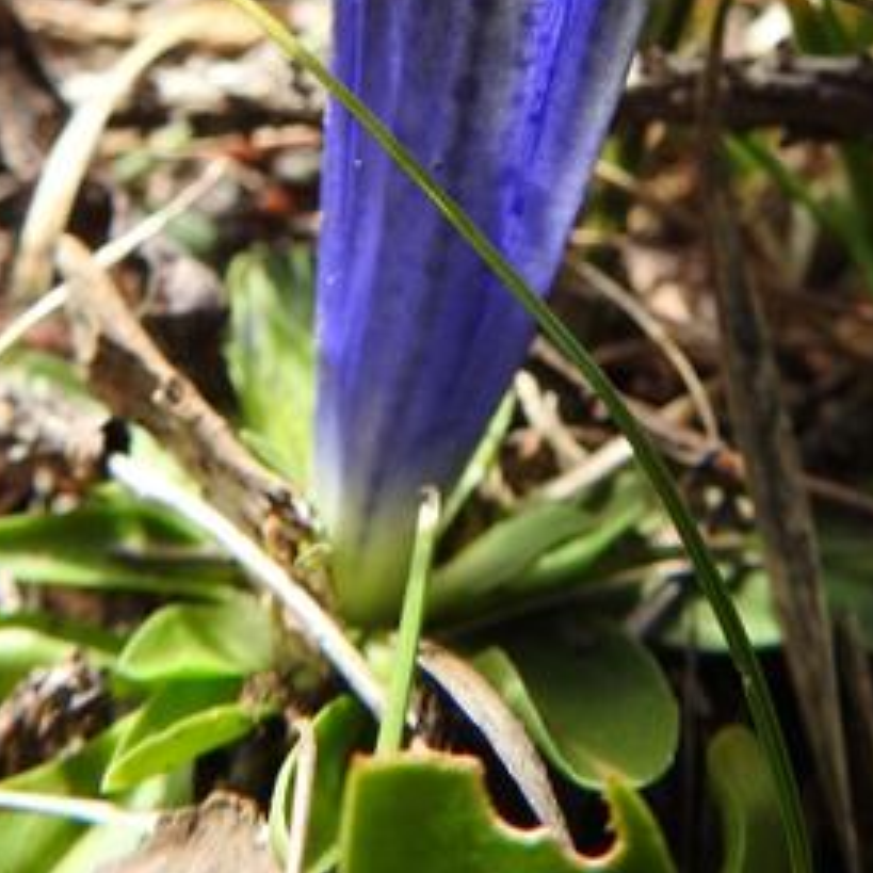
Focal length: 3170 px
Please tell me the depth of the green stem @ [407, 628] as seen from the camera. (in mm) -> 148 mm.
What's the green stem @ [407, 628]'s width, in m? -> 0.001 m.
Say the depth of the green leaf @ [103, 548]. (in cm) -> 16.6 cm.
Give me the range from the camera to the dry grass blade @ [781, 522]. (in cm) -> 16.1 cm.
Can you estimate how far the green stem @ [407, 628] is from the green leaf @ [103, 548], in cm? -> 2.4 cm.
